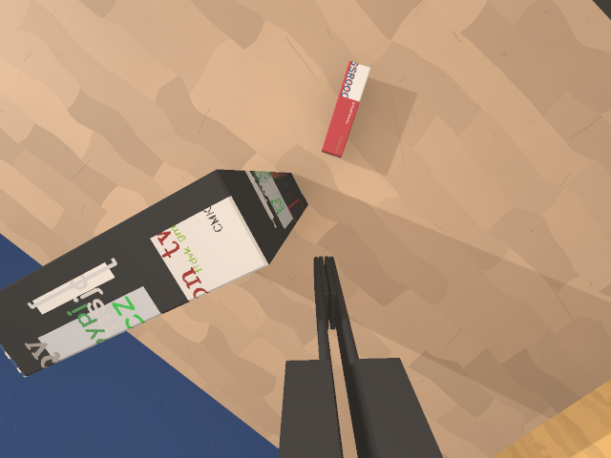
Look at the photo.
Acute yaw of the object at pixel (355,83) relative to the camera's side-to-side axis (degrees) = 73
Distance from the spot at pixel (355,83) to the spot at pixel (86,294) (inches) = 8.1
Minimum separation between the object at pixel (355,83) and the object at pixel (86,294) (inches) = 1.3
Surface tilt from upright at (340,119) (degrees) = 90
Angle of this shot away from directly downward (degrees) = 13
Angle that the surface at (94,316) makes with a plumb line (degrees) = 90
